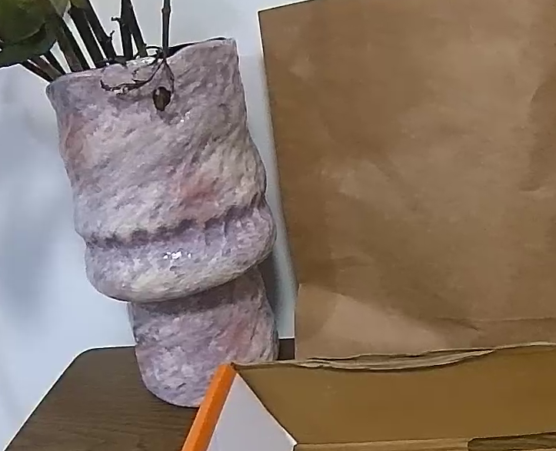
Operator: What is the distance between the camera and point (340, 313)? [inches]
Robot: Close to 15.5 inches.
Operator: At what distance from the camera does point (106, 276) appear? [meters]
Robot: I'd say 0.352 meters.
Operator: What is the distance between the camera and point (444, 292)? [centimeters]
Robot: Point (444, 292) sits about 35.3 centimeters away.
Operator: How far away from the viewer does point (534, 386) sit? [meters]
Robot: Depth: 0.284 meters.
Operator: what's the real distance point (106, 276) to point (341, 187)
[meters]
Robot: About 0.160 meters apart.
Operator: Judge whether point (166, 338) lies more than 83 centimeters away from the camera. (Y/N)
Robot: N
